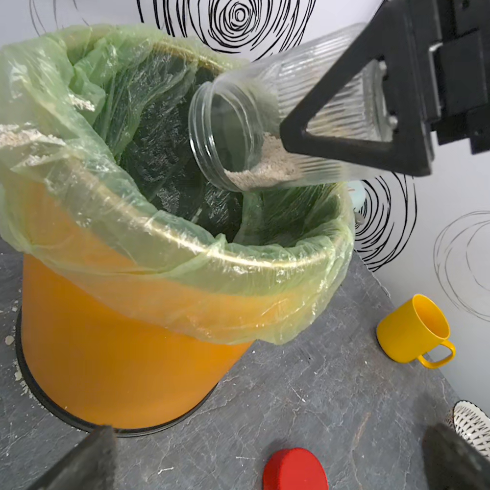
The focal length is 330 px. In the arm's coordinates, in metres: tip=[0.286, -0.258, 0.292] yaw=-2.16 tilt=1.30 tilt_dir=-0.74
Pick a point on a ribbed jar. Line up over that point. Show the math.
Ribbed jar: pixel (261, 89)
Going straight down, the gripper lands: below the picture
Offset right in the picture ≈ -0.019 m
Offset up in the picture ≈ 0.170 m
Picture right, in the arm's axes = (cos(yaw), sin(yaw)) = (cos(-2.16), sin(-2.16)) = (-0.556, -0.831)
Picture up, in the arm's axes = (-sin(yaw), cos(yaw)) = (0.831, -0.556)
Move = offset right × picture right + offset up × picture up = -0.019 × (-0.556, -0.831) + 0.170 × (0.831, -0.556) = (0.152, -0.079) m
Target = tip + move = (0.286, -0.258) + (0.152, -0.079) = (0.438, -0.337) m
Distance to move = √(0.152² + (-0.079)²) = 0.171 m
Lined up before moving (within 0.02 m)? 0.171 ≥ 0.02, so no
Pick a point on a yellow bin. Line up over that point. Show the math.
Yellow bin: pixel (117, 349)
Going straight down, the gripper lands: below the picture
Offset right in the picture ≈ -0.042 m
Offset up in the picture ≈ 0.083 m
Picture right, in the arm's axes = (cos(yaw), sin(yaw)) = (cos(-2.16), sin(-2.16)) = (-0.556, -0.831)
Picture up, in the arm's axes = (-sin(yaw), cos(yaw)) = (0.831, -0.556)
Move = offset right × picture right + offset up × picture up = -0.042 × (-0.556, -0.831) + 0.083 × (0.831, -0.556) = (0.092, -0.011) m
Target = tip + move = (0.286, -0.258) + (0.092, -0.011) = (0.378, -0.269) m
Distance to move = √(0.092² + (-0.011)²) = 0.093 m
Lined up before moving (within 0.02 m)? 0.093 ≥ 0.02, so no
